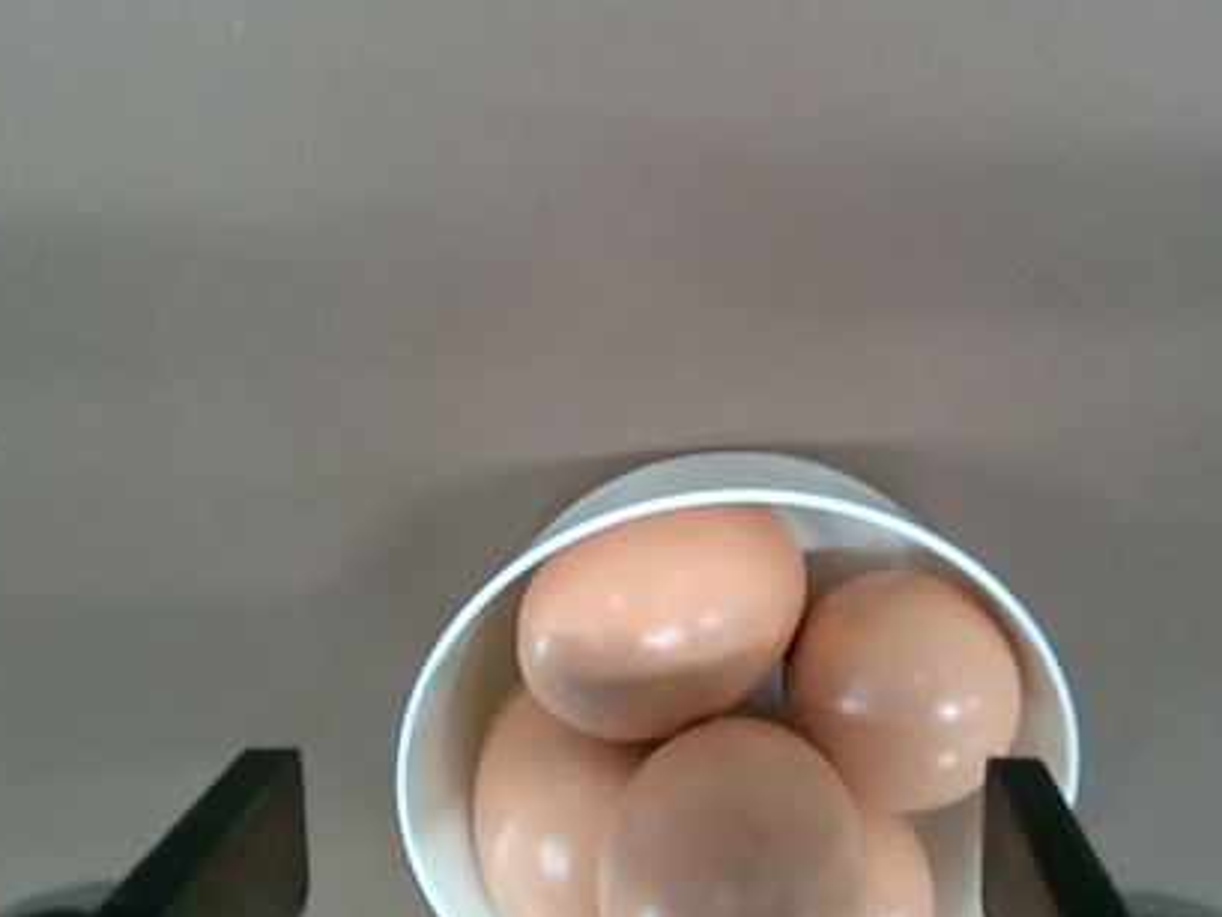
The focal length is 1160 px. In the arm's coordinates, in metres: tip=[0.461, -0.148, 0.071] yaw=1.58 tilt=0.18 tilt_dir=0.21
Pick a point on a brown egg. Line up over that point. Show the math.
Brown egg: at (652, 622)
Spot straight below the gripper: (657, 653)
Gap right in the image ≈ -0.001 m
Gap up in the image ≈ 0.005 m
Image right, in the arm's axes = (cos(yaw), sin(yaw)) = (cos(1.58), sin(1.58)) = (-0.009, 1.000)
Image up, in the arm's axes = (-sin(yaw), cos(yaw)) = (-1.000, -0.009)
Move = gap right · image right + gap up · image up = -0.001 · (-0.009, 1.000) + 0.005 · (-1.000, -0.009) = (-0.005, -0.001) m
New position = tip + move = (0.461, -0.148) + (-0.005, -0.001) = (0.456, -0.149) m
Length of the move = √((-0.005)² + (-0.001)²) = 0.005 m
Already lined up (within 0.02 m)? 0.005 < 0.02, so yes
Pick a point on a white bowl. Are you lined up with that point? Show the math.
White bowl: at (434, 819)
Spot straight below the gripper: (657, 653)
Gap right in the image ≈ -0.042 m
Gap up in the image ≈ -0.037 m
Image right, in the arm's axes = (cos(yaw), sin(yaw)) = (cos(1.58), sin(1.58)) = (-0.009, 1.000)
Image up, in the arm's axes = (-sin(yaw), cos(yaw)) = (-1.000, -0.009)
Move = gap right · image right + gap up · image up = -0.042 · (-0.009, 1.000) + (-0.037) · (-1.000, -0.009) = (0.037, -0.042) m
New position = tip + move = (0.461, -0.148) + (0.037, -0.042) = (0.498, -0.190) m
Length of the move = √(0.037² + (-0.042)²) = 0.056 m
Lined up (within 0.02 m)? 0.056 ≥ 0.02, so no
